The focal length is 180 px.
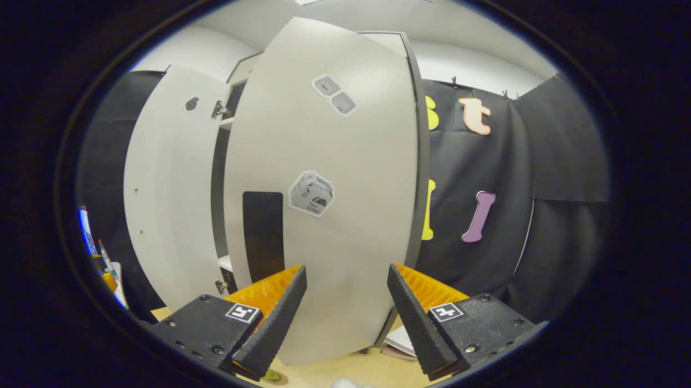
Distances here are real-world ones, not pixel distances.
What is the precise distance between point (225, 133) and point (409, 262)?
1.871ft

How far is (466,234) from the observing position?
0.700m

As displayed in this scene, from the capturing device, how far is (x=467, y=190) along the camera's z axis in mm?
695

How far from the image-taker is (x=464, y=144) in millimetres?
694

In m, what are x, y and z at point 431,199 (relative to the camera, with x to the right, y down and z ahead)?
(0.391, 0.026, 0.740)

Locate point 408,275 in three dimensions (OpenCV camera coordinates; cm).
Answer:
(5.1, 7.3, 12.3)

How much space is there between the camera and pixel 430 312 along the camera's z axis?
0.215 feet

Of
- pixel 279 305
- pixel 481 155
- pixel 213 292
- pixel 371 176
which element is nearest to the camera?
pixel 279 305

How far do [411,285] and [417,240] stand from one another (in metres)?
0.172

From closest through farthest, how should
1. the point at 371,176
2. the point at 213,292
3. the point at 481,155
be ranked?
the point at 371,176
the point at 213,292
the point at 481,155

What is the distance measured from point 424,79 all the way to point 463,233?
3.196 feet

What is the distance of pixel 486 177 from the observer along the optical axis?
0.664m

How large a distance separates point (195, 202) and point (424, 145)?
0.515 m

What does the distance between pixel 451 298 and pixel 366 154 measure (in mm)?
212

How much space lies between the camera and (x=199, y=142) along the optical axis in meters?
0.308

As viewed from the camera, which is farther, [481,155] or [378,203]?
[481,155]

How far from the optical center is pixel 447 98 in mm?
713

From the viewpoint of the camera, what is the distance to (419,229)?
0.861 feet

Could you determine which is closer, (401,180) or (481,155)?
(401,180)

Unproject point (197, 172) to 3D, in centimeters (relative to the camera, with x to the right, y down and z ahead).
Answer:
(-36.4, -6.4, 32.1)

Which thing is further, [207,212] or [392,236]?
[207,212]

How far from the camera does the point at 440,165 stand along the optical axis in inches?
28.74

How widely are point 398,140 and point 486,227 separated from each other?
0.800 m
